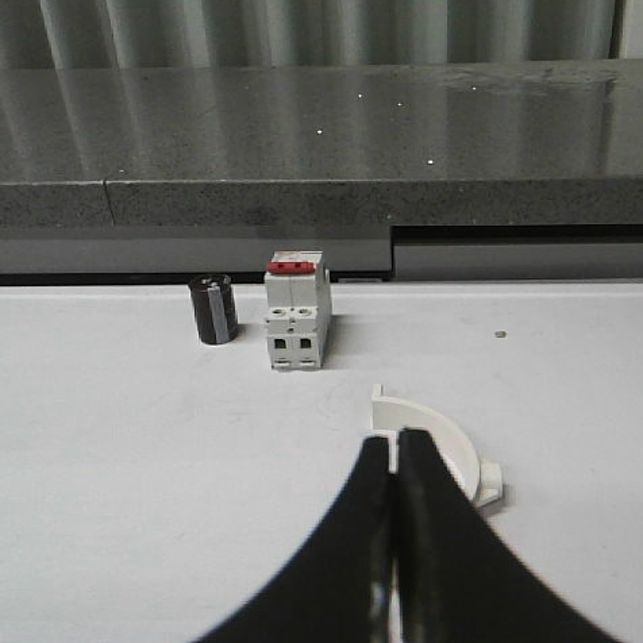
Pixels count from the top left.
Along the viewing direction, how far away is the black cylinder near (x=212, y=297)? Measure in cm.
Its depth is about 47.9 centimetres.

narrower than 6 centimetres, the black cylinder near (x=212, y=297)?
Yes.

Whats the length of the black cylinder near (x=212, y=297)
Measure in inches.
Estimated 2.0 inches.

